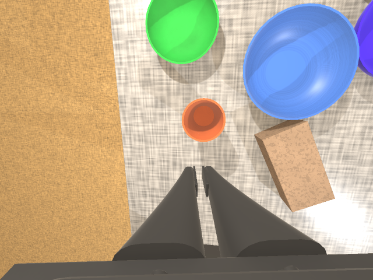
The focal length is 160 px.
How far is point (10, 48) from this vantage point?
1296 mm

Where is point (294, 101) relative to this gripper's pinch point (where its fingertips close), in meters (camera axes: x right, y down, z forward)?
(0.186, -0.091, 0.176)

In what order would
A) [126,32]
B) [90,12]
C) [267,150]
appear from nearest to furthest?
1. [267,150]
2. [126,32]
3. [90,12]

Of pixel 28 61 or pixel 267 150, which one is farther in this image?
pixel 28 61

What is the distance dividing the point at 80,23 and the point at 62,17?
14.4 centimetres

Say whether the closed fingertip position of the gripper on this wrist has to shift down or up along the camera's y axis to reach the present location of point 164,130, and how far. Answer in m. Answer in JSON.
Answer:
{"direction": "up", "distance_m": 0.042}

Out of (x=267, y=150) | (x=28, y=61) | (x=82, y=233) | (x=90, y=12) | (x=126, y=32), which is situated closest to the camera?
(x=267, y=150)

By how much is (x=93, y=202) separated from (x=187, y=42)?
173.1cm

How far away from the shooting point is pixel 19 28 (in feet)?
4.112

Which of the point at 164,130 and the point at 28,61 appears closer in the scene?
the point at 164,130

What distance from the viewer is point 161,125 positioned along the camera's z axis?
1.116 ft

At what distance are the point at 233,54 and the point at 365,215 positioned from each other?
1.400 feet

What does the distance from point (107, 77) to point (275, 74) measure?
4.255 feet

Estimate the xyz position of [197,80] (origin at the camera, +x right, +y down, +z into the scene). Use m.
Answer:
(0.022, -0.114, 0.312)

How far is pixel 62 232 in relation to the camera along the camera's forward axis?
1686 millimetres

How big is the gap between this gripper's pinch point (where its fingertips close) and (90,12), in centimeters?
157.9

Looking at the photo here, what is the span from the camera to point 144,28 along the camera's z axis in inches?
11.87

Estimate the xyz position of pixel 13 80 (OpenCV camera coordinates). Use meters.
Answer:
(-1.453, -0.501, 1.357)

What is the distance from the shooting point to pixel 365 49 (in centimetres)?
26.8

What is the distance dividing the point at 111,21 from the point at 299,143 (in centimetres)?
40.2

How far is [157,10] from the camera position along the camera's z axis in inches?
10.85

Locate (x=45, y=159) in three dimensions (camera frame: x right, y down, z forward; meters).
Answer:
(-1.307, 0.187, 1.504)

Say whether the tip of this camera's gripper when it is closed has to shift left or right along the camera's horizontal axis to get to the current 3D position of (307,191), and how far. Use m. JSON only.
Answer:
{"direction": "right", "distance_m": 0.208}

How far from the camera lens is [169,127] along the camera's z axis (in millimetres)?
339

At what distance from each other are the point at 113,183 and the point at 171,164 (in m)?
1.332

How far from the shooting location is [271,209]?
35.6 centimetres

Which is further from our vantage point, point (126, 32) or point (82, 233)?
point (82, 233)
